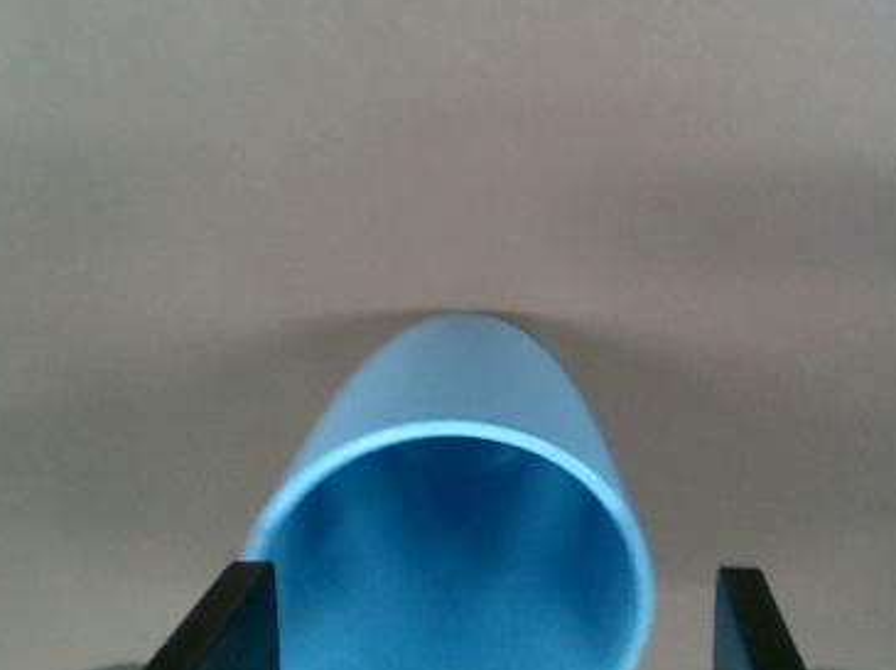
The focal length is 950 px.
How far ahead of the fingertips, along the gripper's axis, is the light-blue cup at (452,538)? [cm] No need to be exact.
10 centimeters.
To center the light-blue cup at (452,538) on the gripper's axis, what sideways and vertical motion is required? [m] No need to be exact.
0.02 meters to the left, 0.03 meters down.
